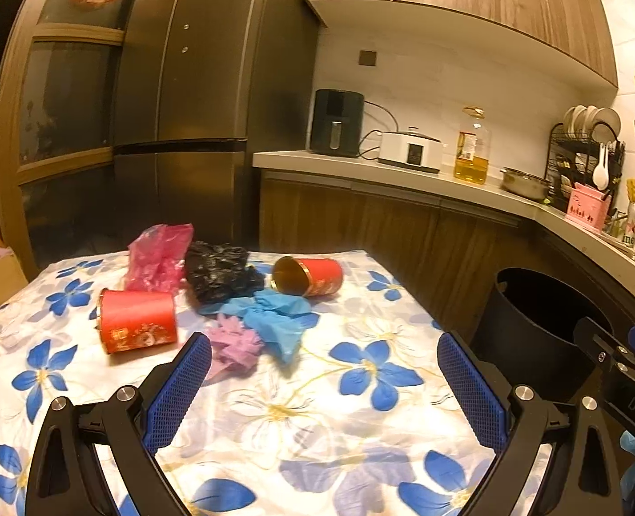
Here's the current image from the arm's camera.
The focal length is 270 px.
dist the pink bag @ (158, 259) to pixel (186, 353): 281 mm
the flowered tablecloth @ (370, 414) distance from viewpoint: 210 mm
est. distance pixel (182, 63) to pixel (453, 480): 1161 mm
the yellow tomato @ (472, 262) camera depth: Not found
